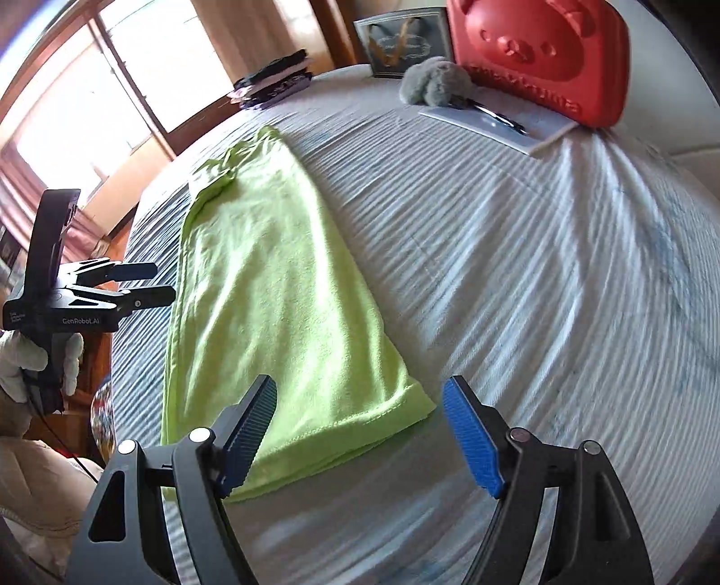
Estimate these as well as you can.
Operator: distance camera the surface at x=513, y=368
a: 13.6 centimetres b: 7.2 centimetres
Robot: a
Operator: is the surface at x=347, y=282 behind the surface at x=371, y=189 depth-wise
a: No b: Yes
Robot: a
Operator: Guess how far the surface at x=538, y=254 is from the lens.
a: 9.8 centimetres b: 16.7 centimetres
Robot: b
